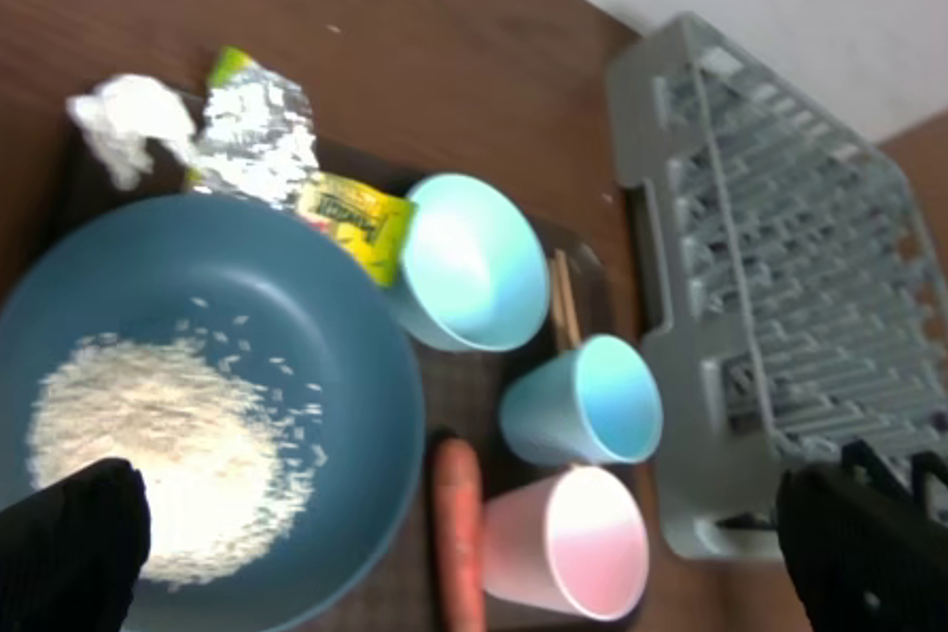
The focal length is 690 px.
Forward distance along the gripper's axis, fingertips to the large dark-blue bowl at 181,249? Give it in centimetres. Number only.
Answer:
24.5
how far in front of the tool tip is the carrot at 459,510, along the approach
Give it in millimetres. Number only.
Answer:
215
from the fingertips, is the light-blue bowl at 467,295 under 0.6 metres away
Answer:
Yes.
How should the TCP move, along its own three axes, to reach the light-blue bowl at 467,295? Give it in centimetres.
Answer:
right: 0.4, down: 16.4, forward: 35.0
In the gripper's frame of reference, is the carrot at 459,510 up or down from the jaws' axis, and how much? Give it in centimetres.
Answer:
down: 22.6
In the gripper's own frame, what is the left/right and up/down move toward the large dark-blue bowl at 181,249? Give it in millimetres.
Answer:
left: 142, down: 78
